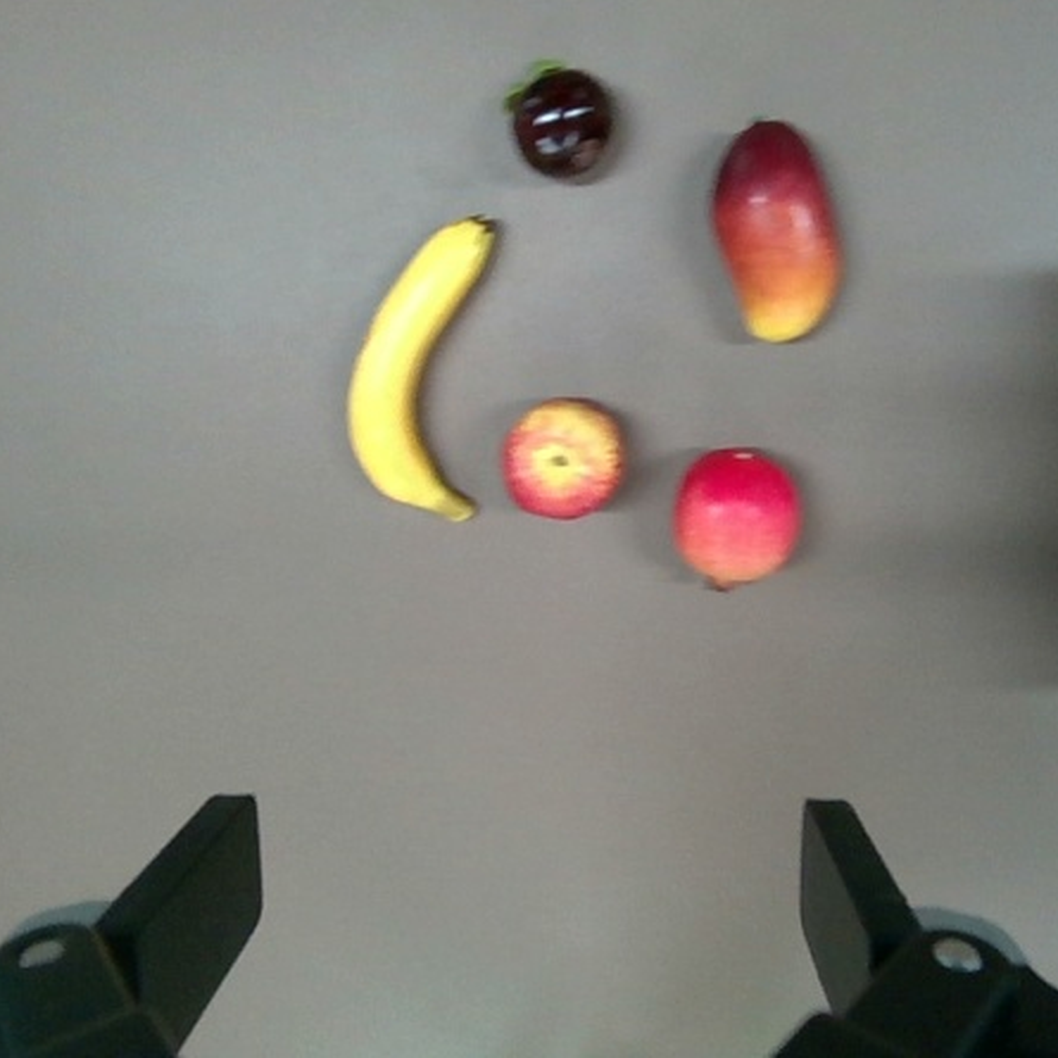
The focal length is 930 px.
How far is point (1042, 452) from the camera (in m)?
0.57
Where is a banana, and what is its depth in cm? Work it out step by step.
Position in the image: (407, 369)
Edge pixels: (407, 503), (428, 238)
Size in pixels = √((428 - 407)² + (503 - 238)²) = 266 px
Actual size ≈ 16.6 cm
Depth = focal length · actual size / size in pixels = 930 · 16.6 / 266 = 58.0 cm
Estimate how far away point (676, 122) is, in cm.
55.6
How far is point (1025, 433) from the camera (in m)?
0.57
